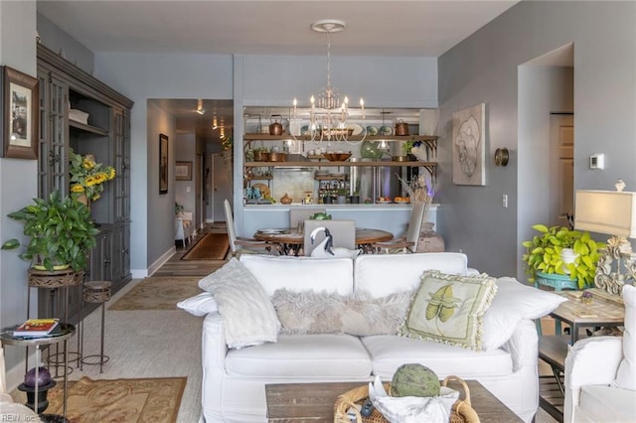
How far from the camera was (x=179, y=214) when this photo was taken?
1090 cm

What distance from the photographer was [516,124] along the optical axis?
4770 mm

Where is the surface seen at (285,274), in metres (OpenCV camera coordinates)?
(-0.19, 0.38, 3.08)

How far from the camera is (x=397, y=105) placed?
6.95 metres

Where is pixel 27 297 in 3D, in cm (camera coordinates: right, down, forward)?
(-191, 56, 340)

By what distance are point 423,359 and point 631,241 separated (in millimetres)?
1708

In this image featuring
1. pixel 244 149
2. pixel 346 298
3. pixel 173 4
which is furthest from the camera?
pixel 244 149

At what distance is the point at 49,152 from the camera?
4.23 m

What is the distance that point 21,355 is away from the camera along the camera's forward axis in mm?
3297

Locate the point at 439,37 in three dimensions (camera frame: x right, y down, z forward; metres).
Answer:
(1.37, -1.97, 5.85)

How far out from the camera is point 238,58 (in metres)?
6.71

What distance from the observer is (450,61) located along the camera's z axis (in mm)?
6434

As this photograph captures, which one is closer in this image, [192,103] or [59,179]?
[59,179]

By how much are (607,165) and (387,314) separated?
1877 mm

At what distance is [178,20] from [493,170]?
3.51 metres

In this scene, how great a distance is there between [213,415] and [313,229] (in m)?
2.32

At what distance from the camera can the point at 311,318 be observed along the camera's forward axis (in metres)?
2.85

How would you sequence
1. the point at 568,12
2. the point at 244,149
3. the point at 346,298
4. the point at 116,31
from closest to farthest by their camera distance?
1. the point at 346,298
2. the point at 568,12
3. the point at 116,31
4. the point at 244,149

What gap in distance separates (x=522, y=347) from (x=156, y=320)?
11.4 ft

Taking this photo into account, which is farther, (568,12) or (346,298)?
(568,12)

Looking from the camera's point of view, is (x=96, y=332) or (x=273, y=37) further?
(x=273, y=37)

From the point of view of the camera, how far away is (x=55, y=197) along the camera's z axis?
10.8 feet

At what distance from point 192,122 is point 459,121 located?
5462 mm
